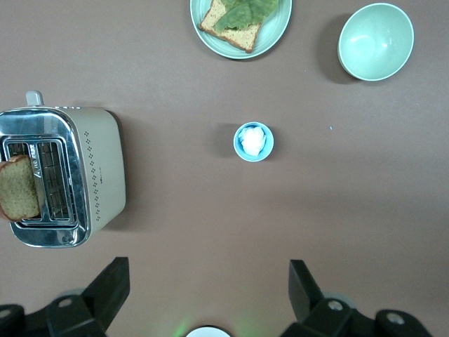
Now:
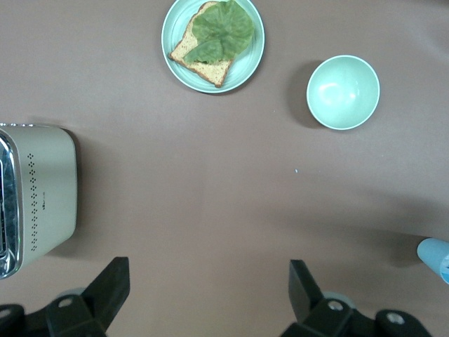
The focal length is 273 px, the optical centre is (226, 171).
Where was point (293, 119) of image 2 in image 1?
[325, 77]
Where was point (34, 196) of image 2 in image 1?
[93, 170]
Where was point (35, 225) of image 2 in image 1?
[97, 197]
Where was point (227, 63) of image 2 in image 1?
[256, 27]
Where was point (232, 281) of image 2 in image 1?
[276, 239]
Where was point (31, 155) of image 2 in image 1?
[86, 133]
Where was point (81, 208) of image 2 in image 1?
[129, 183]
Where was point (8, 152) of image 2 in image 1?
[70, 130]
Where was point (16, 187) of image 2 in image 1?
[79, 162]
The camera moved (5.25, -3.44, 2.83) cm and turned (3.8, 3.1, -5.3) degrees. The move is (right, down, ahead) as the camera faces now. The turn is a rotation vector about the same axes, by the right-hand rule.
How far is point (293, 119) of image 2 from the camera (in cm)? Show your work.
Same point in image 1: (325, 77)
Lens distortion: small
Without the rotation = (325, 77) rotated by (-3.8, -3.1, 5.3) degrees = (314, 107)
Parallax in x = 314 - 293 = 21 px
Pixels from centre = 314 - 226 = 88 px
Depth = (focal length × move right - pixels from centre × move ahead) / parallax = (273 × 5.25 - 88 × 2.83) / 21 = (1433.25 - 249.04) / 21 = 1184.21 / 21 = 56.4 cm
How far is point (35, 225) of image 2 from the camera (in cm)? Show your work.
Same point in image 1: (97, 197)
Lens distortion: small
Without the rotation = (97, 197) rotated by (-3.8, -3.1, 5.3) degrees = (75, 203)
Parallax in x = 75 - 35 = 40 px
Pixels from centre = 75 - 226 = -151 px
Depth = (focal length × move right - pixels from centre × move ahead) / parallax = (273 × 5.25 - (-151) × 2.83) / 40 = (1433.25 - (-427.33)) / 40 = 1860.58 / 40 = 46.5 cm
